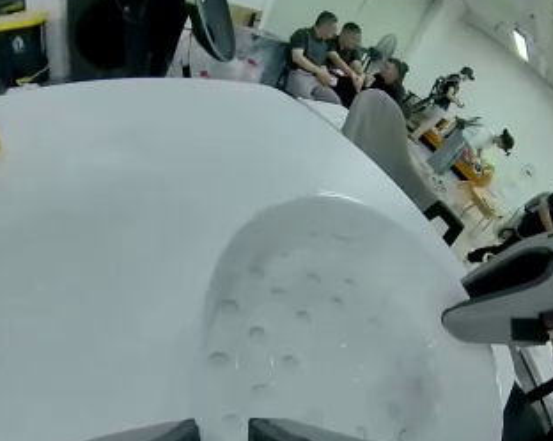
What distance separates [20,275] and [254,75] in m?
2.622

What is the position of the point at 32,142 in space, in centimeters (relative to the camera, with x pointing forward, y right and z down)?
(19.0, -21.5, -8.7)

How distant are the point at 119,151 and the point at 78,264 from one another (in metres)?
0.128

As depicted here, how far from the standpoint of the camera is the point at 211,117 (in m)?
0.328

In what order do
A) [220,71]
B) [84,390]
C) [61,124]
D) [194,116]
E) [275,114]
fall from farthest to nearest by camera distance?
[220,71] → [275,114] → [194,116] → [61,124] → [84,390]

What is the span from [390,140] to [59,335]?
785 mm

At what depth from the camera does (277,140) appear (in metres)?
0.346

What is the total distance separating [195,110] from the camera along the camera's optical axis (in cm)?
32.8

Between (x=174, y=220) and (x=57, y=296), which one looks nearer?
(x=57, y=296)

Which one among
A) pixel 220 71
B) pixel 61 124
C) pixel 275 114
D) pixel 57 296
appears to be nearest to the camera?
pixel 57 296

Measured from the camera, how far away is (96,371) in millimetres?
97

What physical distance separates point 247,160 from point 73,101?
0.707ft

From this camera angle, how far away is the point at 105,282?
13.2cm

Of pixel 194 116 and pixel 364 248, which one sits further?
pixel 194 116

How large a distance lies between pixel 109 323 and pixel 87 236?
0.065 metres

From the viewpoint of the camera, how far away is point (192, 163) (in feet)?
0.807

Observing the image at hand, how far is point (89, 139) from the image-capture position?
0.720 feet

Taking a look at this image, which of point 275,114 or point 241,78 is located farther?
point 241,78

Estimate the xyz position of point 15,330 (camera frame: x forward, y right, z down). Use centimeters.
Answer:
(9.0, -13.4, 5.0)

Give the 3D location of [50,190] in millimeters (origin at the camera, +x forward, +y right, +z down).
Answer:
(162, -165, -32)

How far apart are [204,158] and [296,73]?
2781 millimetres

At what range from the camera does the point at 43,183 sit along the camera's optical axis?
0.537 ft

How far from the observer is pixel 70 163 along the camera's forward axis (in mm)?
188
